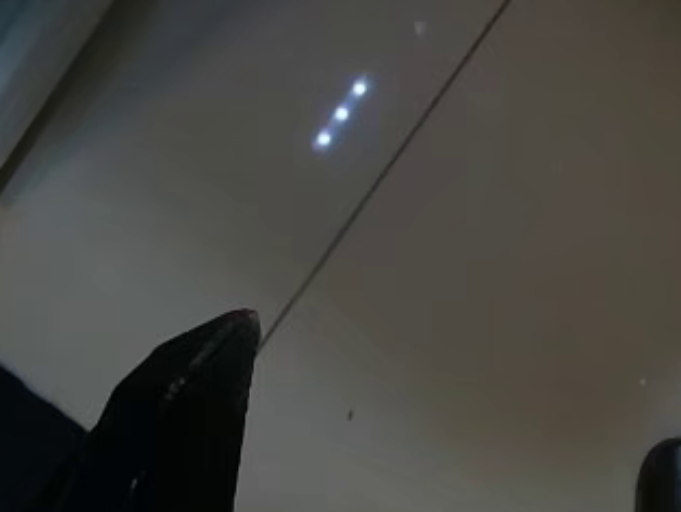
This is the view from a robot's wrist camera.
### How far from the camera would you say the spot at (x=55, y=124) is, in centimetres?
roughly 75.2 cm

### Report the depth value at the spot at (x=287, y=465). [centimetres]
roughly 69.6 cm

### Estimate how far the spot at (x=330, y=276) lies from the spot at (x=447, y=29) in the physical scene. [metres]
roughly 0.217 m

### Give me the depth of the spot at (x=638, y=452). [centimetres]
roughly 63.3 cm

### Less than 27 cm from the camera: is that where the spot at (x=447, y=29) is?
no

